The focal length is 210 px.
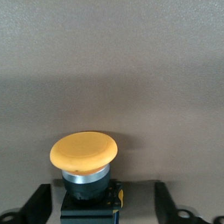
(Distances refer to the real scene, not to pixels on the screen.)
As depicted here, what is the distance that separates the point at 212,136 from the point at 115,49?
84mm

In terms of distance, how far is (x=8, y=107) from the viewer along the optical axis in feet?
0.455

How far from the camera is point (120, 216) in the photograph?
0.160 metres

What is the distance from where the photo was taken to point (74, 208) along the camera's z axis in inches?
5.03

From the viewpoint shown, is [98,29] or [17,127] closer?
[98,29]

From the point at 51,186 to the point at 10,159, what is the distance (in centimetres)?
3.5

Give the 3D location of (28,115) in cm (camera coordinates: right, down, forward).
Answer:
(-5.5, 0.3, 14.0)

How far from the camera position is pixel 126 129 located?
5.48 inches

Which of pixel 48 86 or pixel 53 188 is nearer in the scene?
pixel 48 86

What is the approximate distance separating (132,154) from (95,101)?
0.145 feet

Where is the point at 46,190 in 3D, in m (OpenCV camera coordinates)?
(-0.045, 0.055, 0.147)

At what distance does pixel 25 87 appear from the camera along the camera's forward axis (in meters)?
0.134

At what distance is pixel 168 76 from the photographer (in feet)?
0.418

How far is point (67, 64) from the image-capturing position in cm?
12.9

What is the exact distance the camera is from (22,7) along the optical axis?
4.75 inches

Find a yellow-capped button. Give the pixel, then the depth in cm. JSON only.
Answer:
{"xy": [84, 166], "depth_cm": 11.4}

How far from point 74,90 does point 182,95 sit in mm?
67
